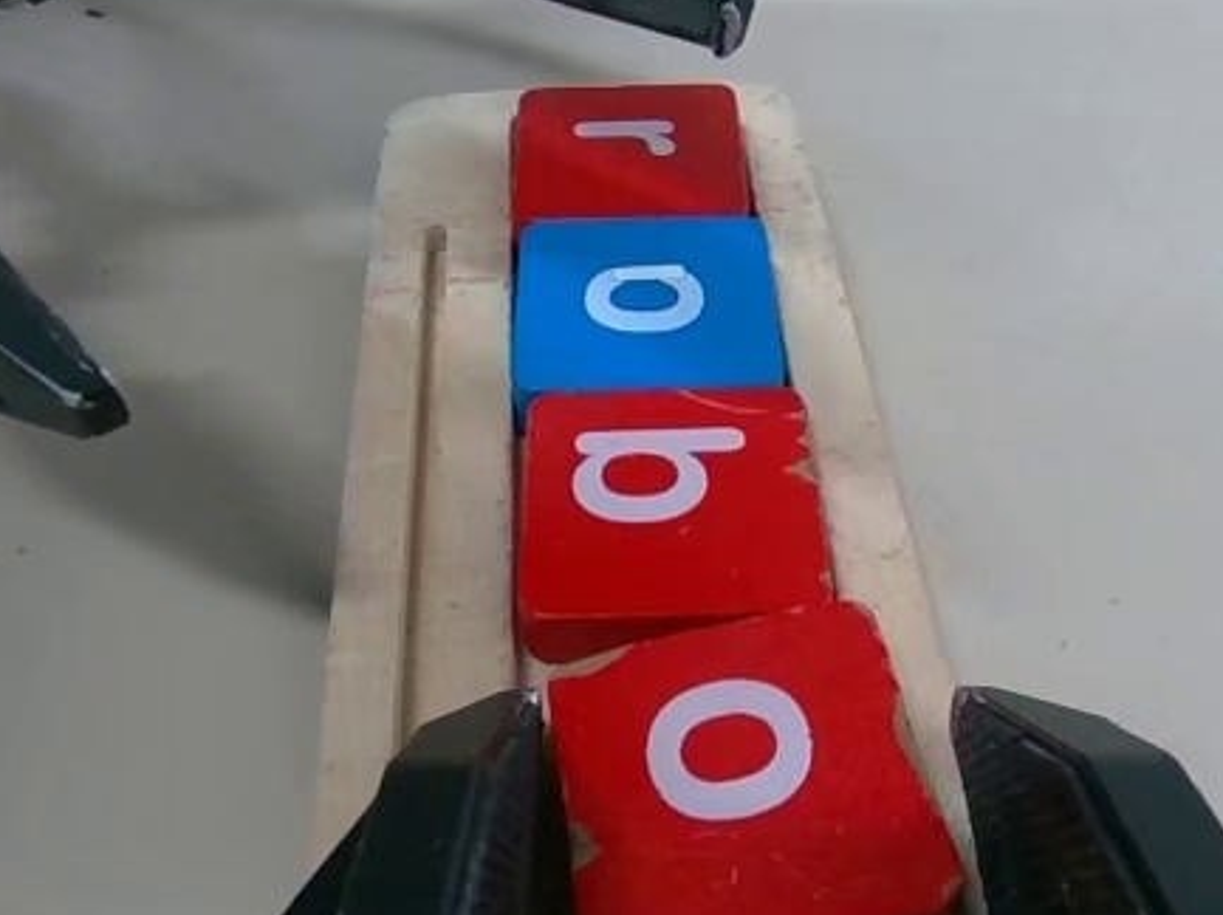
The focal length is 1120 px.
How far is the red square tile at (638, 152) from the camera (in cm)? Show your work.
Physical size: about 3.0 cm
Edges: (514, 162), (740, 144)
Size in the image = sqrt((740 - 514)^2 + (162 - 144)^2) = 227 px
Distance from the camera = focal length * physical size / size in the image = 1120 * 3.0 / 227 = 14.8 cm
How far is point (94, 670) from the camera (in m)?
0.115
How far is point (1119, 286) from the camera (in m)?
0.149
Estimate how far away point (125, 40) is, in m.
0.183
